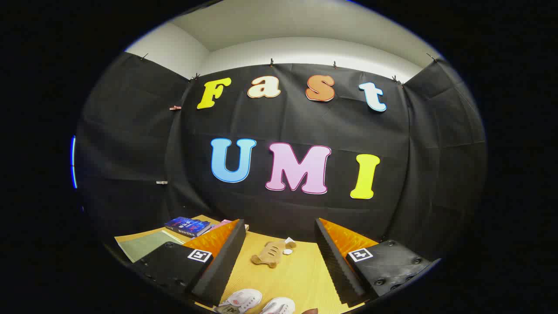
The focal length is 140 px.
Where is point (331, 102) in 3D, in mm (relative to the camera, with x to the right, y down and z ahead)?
(292, -418, 760)

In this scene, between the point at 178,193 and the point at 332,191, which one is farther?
the point at 178,193

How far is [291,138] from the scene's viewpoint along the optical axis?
79.4cm

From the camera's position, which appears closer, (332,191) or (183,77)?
(332,191)

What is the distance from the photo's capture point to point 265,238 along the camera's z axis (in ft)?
2.24

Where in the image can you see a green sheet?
[145,246]

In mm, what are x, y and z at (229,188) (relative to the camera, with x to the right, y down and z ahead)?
(-340, 190, 855)

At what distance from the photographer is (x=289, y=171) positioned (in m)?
0.79

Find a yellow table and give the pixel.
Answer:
(300, 274)

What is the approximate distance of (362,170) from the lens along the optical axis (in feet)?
2.36

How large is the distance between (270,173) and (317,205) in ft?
1.09

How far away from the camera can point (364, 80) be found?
2.344ft

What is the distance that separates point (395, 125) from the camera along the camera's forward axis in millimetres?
679

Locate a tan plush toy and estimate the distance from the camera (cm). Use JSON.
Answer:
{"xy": [270, 254], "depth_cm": 47.6}

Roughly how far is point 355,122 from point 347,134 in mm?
106

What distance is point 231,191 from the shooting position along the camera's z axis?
33.58 inches

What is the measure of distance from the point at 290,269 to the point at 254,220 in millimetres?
452

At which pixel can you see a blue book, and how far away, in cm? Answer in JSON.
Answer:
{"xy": [187, 226], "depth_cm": 57.0}

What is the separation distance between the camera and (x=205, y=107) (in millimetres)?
921

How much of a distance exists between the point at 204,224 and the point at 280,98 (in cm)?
95.9
